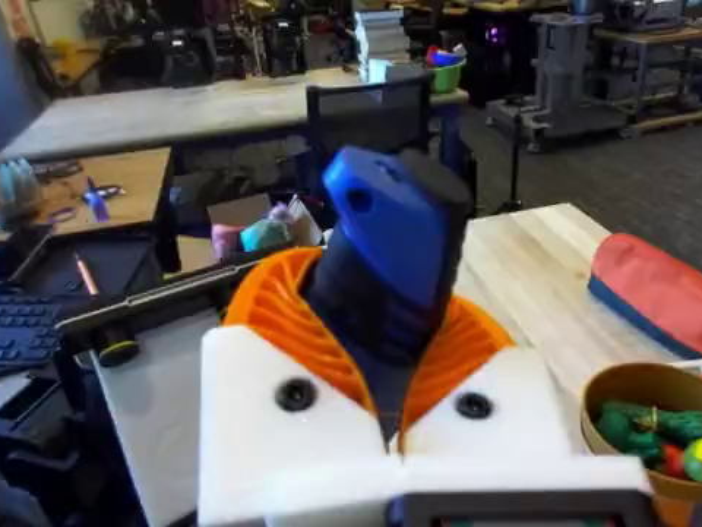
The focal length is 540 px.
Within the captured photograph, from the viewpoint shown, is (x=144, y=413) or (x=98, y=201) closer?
(x=144, y=413)

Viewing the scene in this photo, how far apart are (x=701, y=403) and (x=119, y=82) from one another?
422.5 centimetres

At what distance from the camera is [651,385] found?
496 mm

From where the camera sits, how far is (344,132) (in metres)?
2.06

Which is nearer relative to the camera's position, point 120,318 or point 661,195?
point 120,318

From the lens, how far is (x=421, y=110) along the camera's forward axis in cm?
214.1

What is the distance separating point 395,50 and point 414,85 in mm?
625

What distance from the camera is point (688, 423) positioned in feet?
1.50

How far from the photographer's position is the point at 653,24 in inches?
154.63

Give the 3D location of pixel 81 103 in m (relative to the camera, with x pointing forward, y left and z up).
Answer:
(2.679, 1.305, 0.780)

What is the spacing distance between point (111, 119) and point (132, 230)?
46.99 inches

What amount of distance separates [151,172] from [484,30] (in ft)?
11.84

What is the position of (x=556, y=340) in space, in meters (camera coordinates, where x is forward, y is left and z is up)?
(0.686, -0.269, -0.101)

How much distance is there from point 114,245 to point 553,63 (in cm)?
379.0

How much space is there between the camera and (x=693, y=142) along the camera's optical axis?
372.4 centimetres

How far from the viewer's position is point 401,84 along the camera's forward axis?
6.720 ft

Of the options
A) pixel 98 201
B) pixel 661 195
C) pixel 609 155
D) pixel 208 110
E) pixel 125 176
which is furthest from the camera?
pixel 609 155

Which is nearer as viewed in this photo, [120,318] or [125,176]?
[120,318]

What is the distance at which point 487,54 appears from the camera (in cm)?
448.8

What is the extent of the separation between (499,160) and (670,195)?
1.11 m

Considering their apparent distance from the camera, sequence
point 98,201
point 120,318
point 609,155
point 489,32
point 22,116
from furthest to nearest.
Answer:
point 489,32
point 609,155
point 22,116
point 98,201
point 120,318

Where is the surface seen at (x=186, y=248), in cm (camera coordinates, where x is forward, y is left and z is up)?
(119.9, 35.8, 3.4)

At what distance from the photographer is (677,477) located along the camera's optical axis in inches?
16.80
